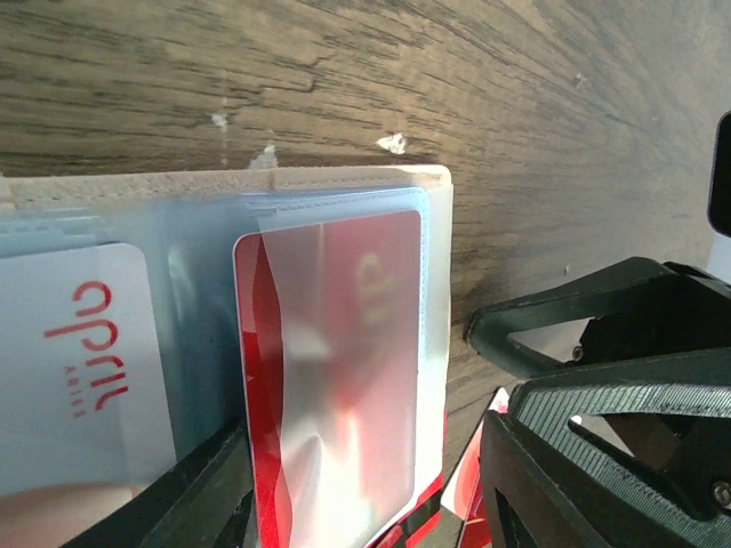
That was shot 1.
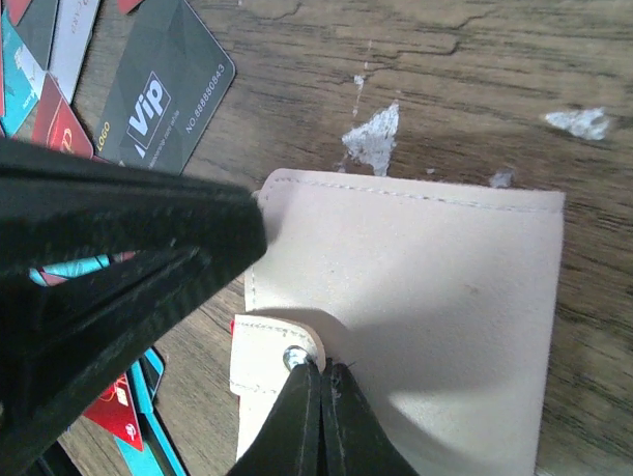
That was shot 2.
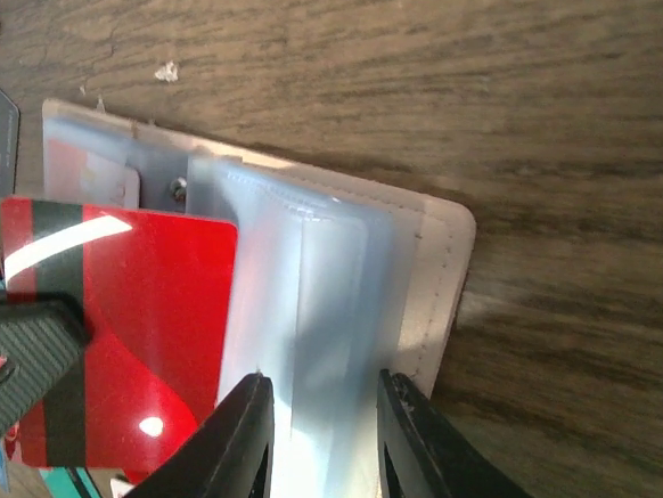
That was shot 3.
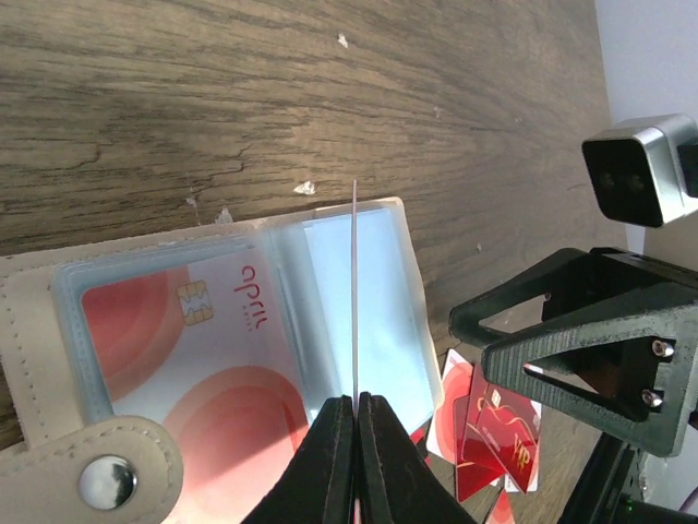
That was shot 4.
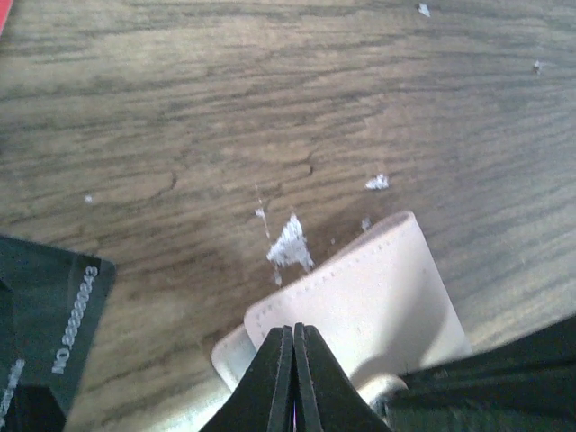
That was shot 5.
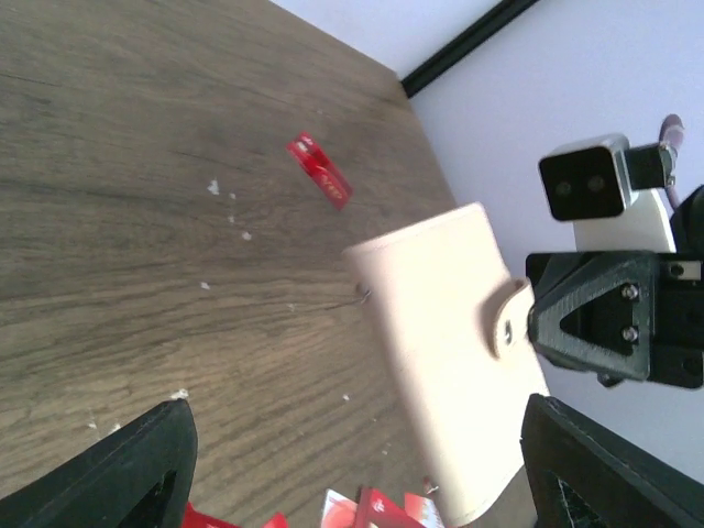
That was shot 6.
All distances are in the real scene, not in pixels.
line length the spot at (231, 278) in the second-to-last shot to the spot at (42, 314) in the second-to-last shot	2 in
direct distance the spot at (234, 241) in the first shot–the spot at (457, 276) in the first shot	3 in
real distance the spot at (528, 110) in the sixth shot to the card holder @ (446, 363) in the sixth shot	27 in
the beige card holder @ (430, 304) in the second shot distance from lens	3 in
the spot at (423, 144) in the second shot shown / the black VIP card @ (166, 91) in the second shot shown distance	4 in
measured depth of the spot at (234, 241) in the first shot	3 in
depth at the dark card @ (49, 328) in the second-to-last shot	3 in
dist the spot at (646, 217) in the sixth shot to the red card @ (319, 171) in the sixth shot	12 in
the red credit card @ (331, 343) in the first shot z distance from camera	4 in
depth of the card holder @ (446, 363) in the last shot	6 in
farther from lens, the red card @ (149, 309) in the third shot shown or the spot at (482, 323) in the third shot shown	the red card @ (149, 309) in the third shot shown
